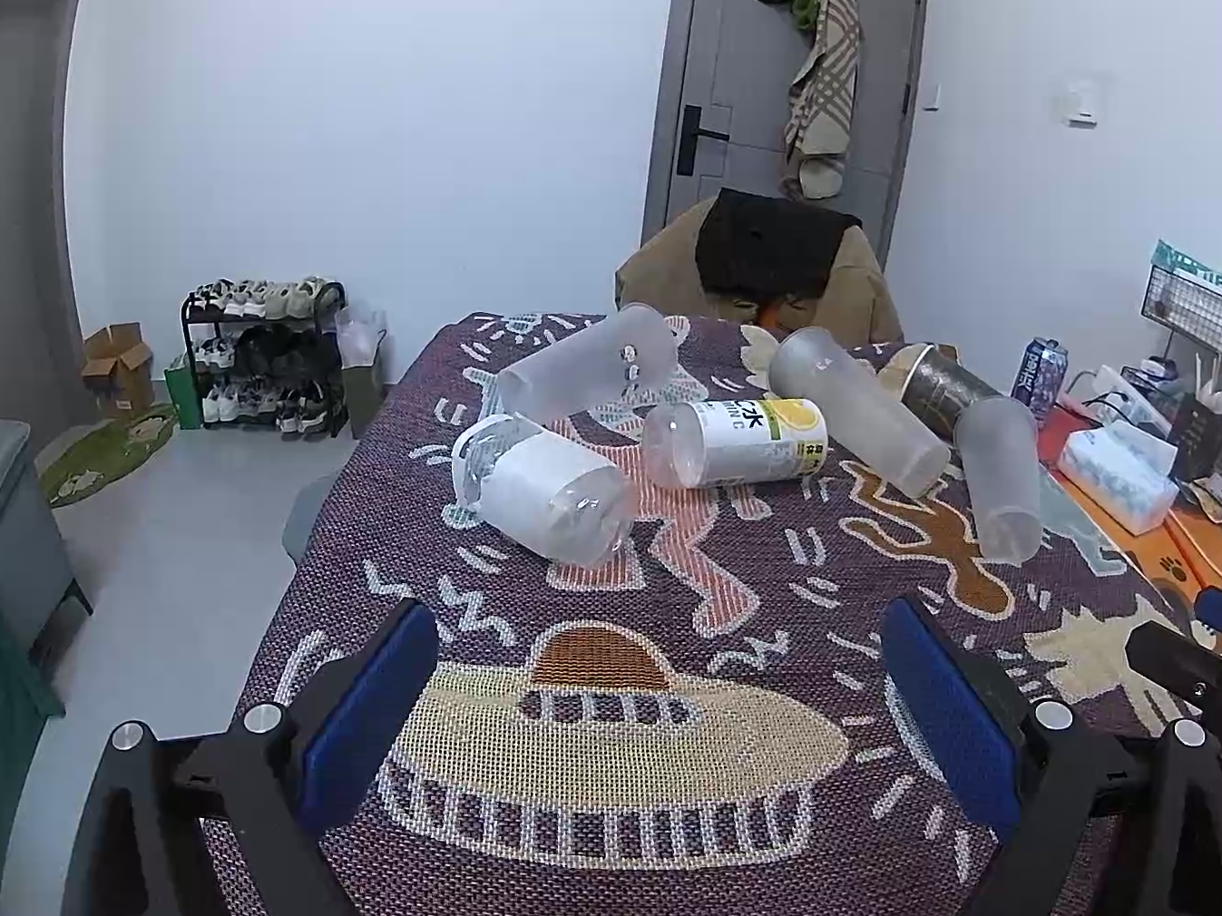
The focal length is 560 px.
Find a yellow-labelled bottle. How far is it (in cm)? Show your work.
Pixel: (739, 443)
Opposite edges: (642, 449), (827, 435)
Apparent size = √((827 - 642)² + (449 - 435)²) = 186 px
Real size ≈ 14.0 cm
Depth = focal length × real size / apparent size = 560 × 14.0 / 186 = 42.2 cm
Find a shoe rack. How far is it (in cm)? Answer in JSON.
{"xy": [263, 358], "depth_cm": 155.2}
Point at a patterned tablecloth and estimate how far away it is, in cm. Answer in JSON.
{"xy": [621, 881], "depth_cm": 17.1}
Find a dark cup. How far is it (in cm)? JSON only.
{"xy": [943, 388], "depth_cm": 51.6}
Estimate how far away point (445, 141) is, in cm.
150.0
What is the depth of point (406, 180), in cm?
154.3
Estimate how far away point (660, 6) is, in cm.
136.0
